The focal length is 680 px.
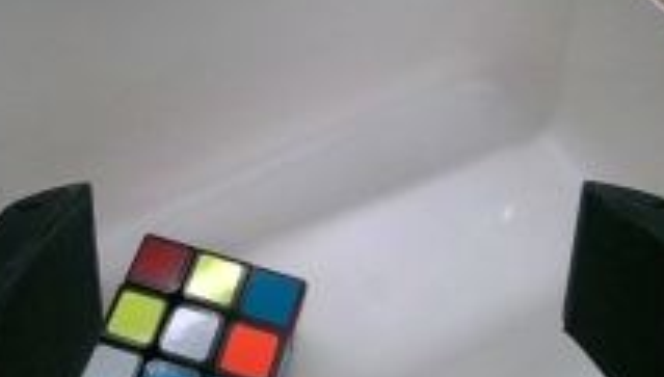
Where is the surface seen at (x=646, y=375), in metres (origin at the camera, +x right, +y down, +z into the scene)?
(0.040, 0.024, 0.089)

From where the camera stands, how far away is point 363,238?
29.5 centimetres

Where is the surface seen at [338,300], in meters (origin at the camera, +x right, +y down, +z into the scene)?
(0.002, 0.046, 0.279)

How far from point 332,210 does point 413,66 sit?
0.080m

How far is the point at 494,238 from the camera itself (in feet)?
0.990

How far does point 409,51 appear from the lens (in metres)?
0.313

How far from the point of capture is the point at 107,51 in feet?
0.729

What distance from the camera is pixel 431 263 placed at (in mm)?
293

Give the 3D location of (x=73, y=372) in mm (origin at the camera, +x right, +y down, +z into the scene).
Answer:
(-34, 24, 86)

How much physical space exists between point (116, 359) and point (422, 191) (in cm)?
16.1

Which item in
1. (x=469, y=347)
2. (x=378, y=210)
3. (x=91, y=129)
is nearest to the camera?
(x=91, y=129)

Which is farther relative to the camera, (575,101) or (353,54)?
(575,101)

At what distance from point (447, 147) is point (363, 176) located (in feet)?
0.143

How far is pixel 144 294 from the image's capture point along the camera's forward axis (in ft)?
0.685

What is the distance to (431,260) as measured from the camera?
29.3cm

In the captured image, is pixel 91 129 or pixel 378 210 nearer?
pixel 91 129

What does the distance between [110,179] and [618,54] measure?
0.213m

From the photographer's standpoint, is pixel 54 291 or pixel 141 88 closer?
pixel 54 291

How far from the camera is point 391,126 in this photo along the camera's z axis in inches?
12.81

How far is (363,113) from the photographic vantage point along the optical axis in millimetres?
323

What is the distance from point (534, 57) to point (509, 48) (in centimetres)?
1.2

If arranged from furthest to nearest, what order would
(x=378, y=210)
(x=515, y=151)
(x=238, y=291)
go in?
1. (x=515, y=151)
2. (x=378, y=210)
3. (x=238, y=291)

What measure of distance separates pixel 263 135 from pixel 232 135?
1.6 cm
